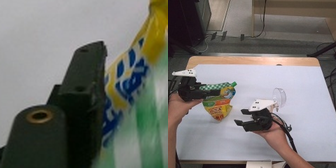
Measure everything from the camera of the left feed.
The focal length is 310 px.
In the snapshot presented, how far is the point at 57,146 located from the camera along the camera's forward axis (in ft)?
0.216

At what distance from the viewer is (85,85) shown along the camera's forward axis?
0.083m

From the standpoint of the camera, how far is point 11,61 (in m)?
0.297

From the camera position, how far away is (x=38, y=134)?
0.228 ft

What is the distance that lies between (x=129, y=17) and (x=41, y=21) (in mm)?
110

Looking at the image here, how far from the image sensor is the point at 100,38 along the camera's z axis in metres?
0.342

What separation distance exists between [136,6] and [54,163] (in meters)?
0.358

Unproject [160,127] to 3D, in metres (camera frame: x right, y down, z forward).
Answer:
(0.020, 0.011, 0.080)

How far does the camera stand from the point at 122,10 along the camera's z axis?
0.379 metres

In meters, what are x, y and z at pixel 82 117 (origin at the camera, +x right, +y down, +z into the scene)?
(0.000, 0.009, 0.081)

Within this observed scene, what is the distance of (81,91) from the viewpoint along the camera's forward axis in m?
0.082

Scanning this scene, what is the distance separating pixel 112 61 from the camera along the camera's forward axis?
0.327 meters

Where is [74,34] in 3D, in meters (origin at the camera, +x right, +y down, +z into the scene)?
(-0.010, -0.054, 0.336)

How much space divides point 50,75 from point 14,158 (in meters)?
0.237

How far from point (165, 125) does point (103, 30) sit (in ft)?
0.921

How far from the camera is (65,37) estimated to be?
33.0 centimetres
